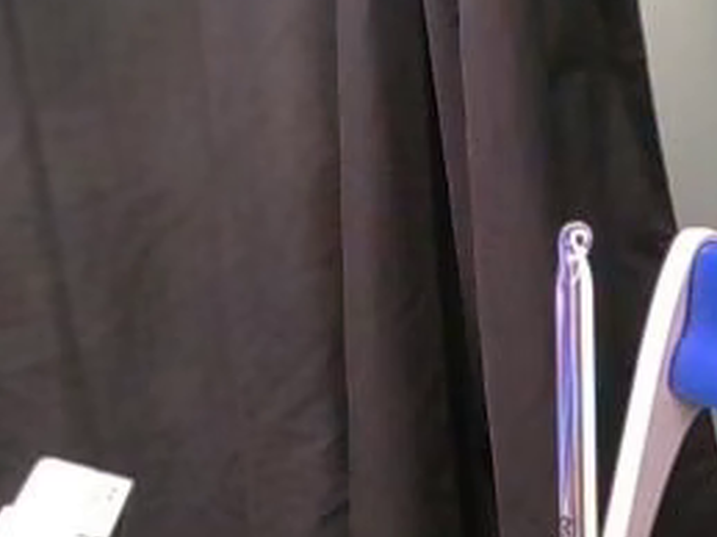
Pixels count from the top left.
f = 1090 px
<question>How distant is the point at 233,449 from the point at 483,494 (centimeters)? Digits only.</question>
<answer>31.8</answer>
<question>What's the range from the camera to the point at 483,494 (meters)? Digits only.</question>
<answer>1.019</answer>
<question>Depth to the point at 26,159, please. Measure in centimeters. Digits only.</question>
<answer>122.0</answer>
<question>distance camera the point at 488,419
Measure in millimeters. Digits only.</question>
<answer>965</answer>
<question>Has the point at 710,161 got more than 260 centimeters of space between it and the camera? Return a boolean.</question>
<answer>false</answer>
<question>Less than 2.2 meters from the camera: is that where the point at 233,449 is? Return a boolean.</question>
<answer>true</answer>
